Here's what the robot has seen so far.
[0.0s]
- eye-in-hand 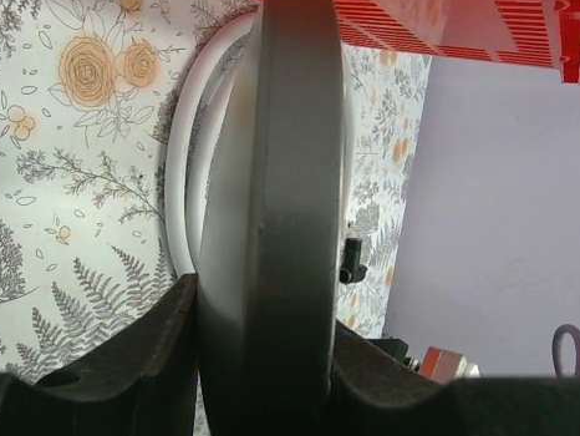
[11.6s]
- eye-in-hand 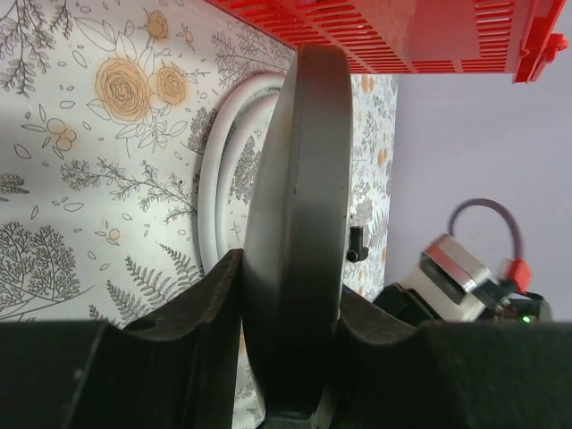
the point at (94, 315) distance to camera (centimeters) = 22
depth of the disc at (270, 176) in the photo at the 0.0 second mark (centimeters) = 7
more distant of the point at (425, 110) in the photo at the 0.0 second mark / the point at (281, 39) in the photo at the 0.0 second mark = point at (425, 110) in the photo at the 0.0 second mark
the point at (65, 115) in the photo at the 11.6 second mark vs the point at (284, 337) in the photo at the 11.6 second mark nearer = point at (284, 337) in the photo at the 11.6 second mark
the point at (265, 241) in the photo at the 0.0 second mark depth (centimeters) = 7
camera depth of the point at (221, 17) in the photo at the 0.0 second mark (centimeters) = 37
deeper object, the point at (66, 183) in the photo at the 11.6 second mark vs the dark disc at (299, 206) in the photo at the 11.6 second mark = point at (66, 183) in the photo at the 11.6 second mark
